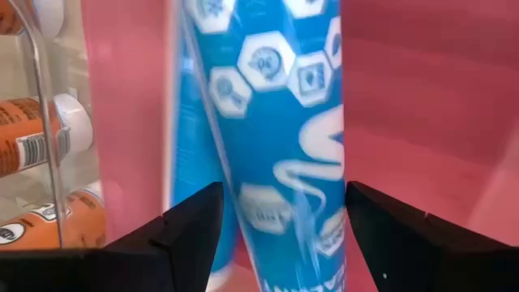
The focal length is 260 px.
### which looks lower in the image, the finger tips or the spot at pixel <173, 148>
the finger tips

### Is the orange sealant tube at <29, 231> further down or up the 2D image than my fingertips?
down

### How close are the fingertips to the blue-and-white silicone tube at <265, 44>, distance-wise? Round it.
2 inches

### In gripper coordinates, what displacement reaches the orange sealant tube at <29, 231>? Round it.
6 inches to the left, 2 inches down and 1 inch forward

